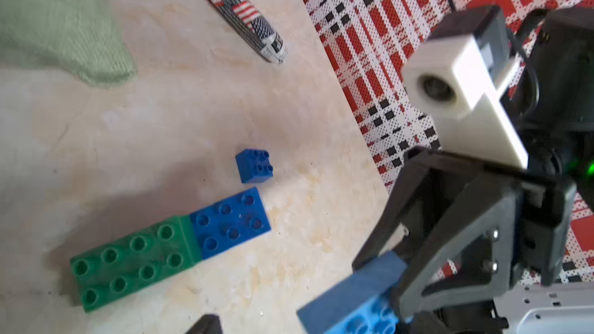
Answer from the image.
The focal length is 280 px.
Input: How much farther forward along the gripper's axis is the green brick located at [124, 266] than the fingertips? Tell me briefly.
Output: About 5.9 centimeters along the axis.
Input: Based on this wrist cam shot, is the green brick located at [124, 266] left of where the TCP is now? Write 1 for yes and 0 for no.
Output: 1
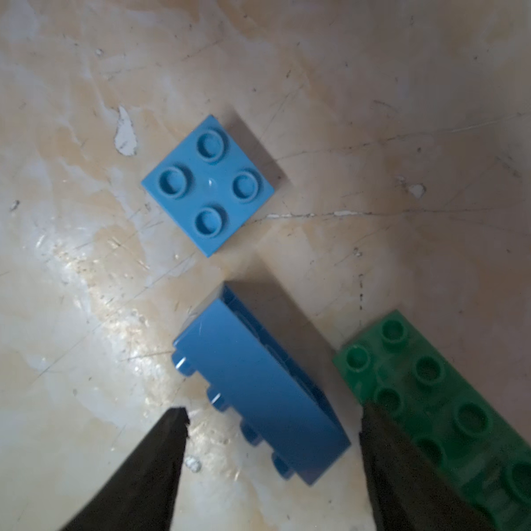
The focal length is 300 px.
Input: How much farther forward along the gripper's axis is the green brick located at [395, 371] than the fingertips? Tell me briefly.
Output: About 1.5 centimeters along the axis.
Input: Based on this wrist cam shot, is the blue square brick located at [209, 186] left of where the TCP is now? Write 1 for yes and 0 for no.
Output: 1
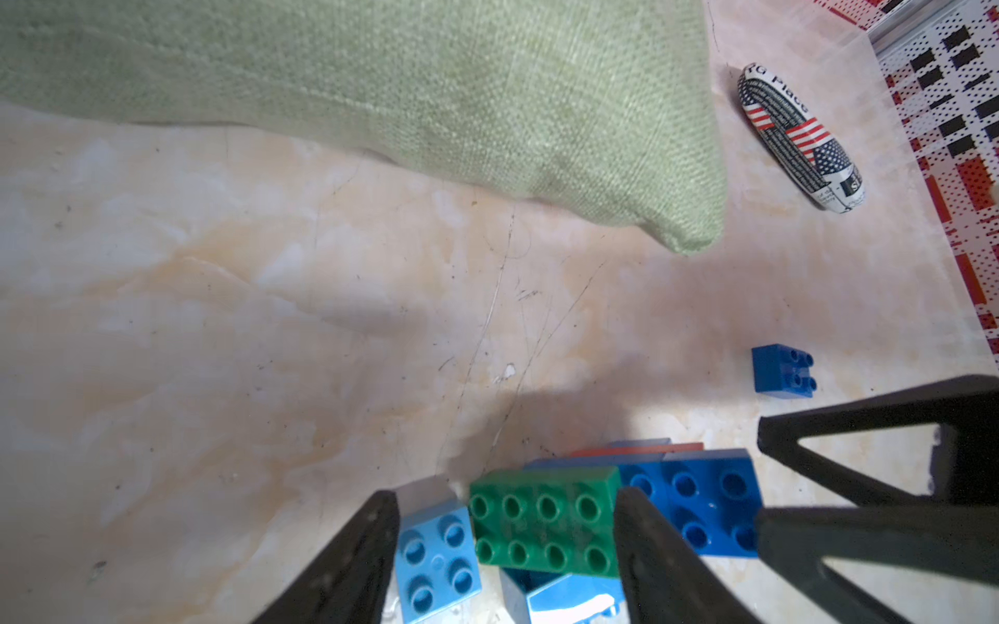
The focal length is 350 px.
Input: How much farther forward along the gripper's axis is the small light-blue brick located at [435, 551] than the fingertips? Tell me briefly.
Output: About 2.2 centimeters along the axis.
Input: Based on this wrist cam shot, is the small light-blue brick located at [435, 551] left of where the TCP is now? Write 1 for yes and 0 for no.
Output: 1
